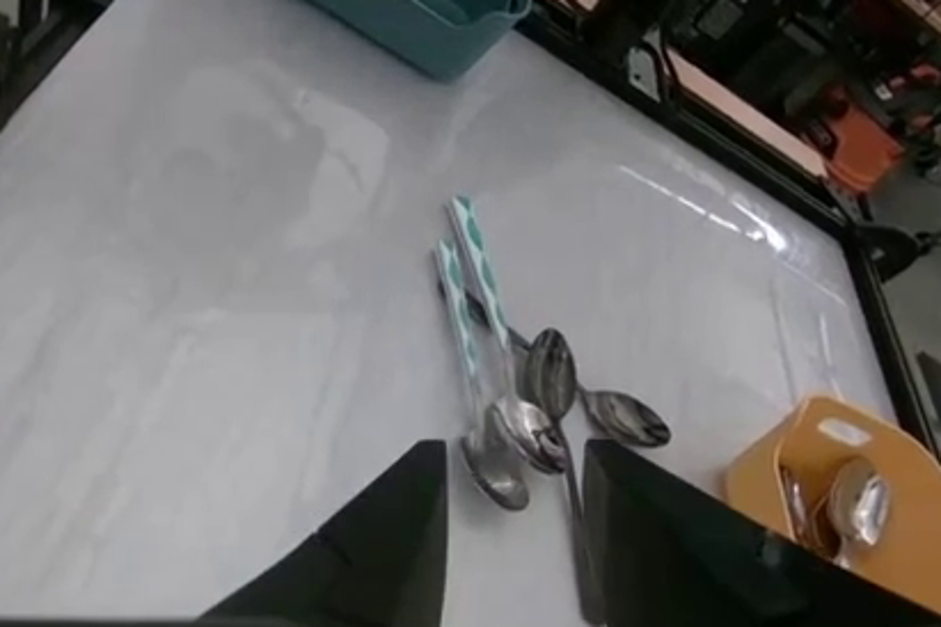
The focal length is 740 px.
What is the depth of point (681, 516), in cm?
7.8
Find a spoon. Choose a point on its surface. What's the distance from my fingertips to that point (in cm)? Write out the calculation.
Where the fingertips would meet: pixel (513, 466), depth ~ 10.9 cm
Spoon: pixel (862, 488), depth ~ 50.2 cm
Forward = object depth - fingertip depth = 50.2 - 10.9 = 39.3 cm
Right of the fingertips ~ 27.7 cm
Down from the fingertips ~ 8.3 cm
Total distance = sqrt(forward**2 + right**2 + down**2) = sqrt(39.3**2 + 27.7**2 + 8.3**2) = 48.8 cm
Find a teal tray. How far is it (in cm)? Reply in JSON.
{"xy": [440, 24], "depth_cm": 52.8}
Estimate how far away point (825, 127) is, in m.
3.08
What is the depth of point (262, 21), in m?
0.50
